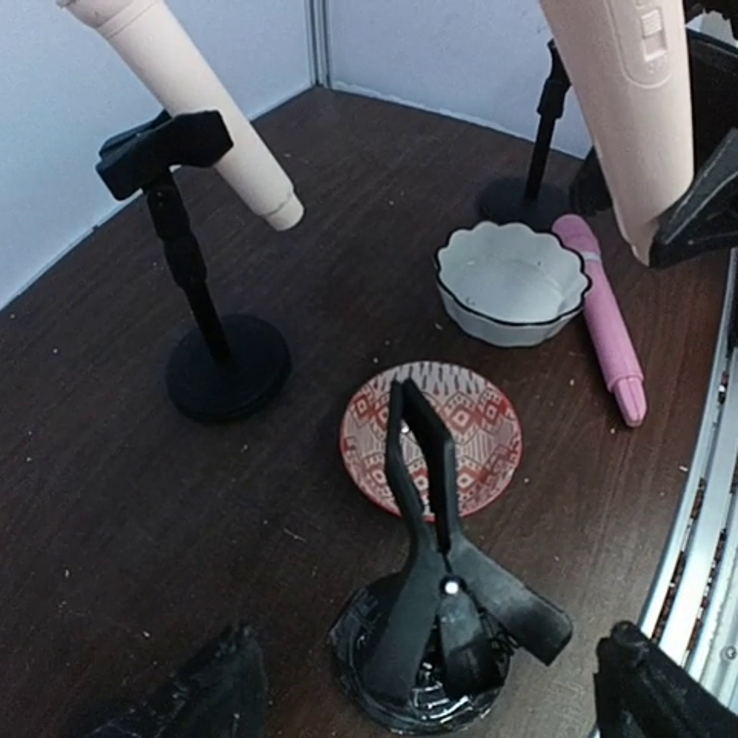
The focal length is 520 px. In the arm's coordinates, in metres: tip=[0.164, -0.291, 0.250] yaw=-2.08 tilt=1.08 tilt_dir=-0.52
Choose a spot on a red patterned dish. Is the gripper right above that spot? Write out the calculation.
Red patterned dish: pixel (471, 406)
Where the gripper would land: (417, 699)
Error right in the image ≈ 0.035 m
Error up in the image ≈ 0.200 m
Image right, in the arm's axes = (cos(yaw), sin(yaw)) = (cos(-2.08), sin(-2.08)) = (-0.487, -0.873)
Image up, in the arm's axes = (-sin(yaw), cos(yaw)) = (0.873, -0.487)
Move = error right · image right + error up · image up = 0.035 · (-0.487, -0.873) + 0.200 · (0.873, -0.487) = (0.158, -0.128) m
Target = tip + move = (0.164, -0.291) + (0.158, -0.128) = (0.322, -0.419) m
Length of the move = √(0.158² + (-0.128)²) = 0.203 m
Lined up (within 0.02 m)? 0.203 ≥ 0.02, so no
